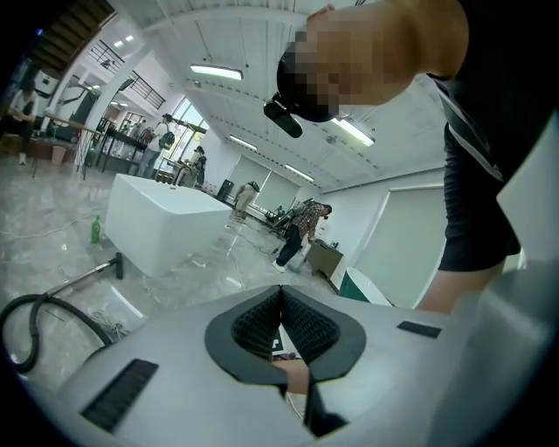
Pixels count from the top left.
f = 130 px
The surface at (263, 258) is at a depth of 2.39 metres.
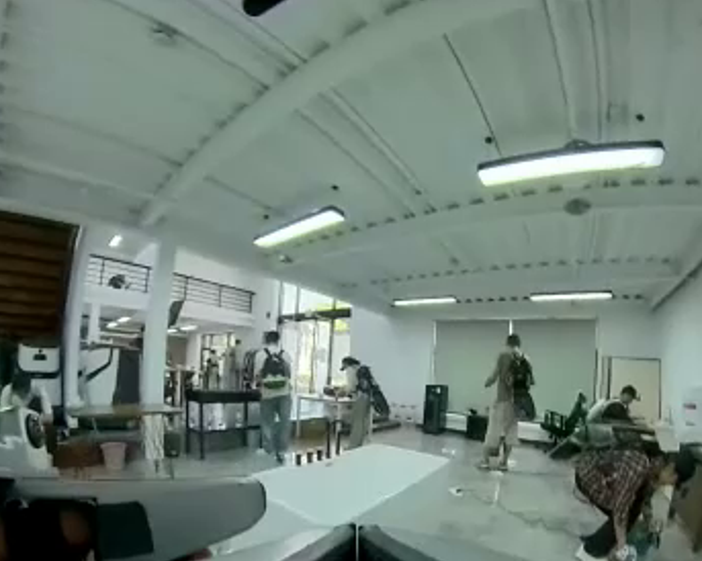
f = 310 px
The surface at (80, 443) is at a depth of 2.40 metres.
